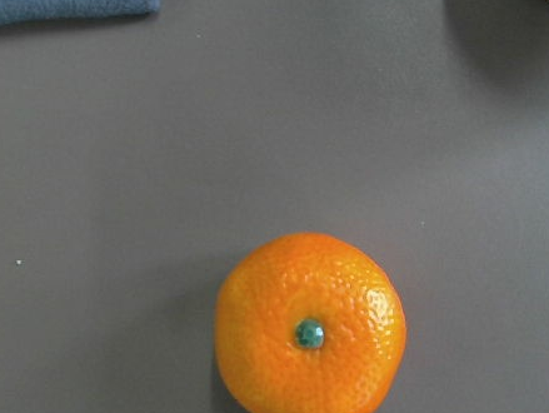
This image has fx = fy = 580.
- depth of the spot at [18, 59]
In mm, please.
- 276 millimeters
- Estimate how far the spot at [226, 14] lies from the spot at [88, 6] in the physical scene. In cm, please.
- 6.4 centimeters
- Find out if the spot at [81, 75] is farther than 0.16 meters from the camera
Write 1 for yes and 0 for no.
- 1
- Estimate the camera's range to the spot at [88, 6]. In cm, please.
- 26.6 centimeters
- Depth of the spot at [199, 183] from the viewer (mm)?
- 260 millimeters
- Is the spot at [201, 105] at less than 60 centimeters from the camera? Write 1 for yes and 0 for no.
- 1
